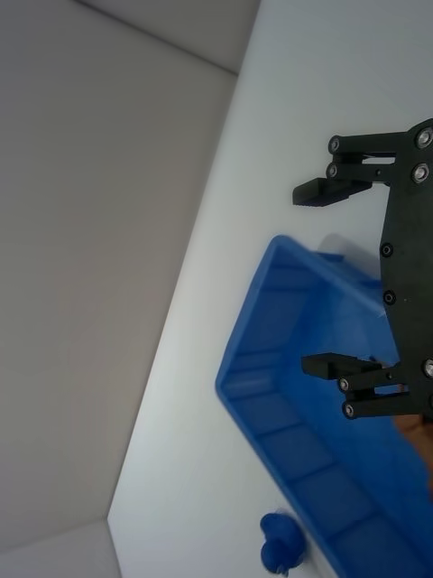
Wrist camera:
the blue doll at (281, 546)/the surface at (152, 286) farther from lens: The surface at (152, 286)
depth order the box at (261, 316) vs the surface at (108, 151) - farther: The surface at (108, 151)
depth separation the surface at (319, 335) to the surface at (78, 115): 0.060 m
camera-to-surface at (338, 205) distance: 0.333 m
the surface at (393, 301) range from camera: 0.111 m
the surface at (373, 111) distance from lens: 0.306 m
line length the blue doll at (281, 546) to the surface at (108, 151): 0.475 m
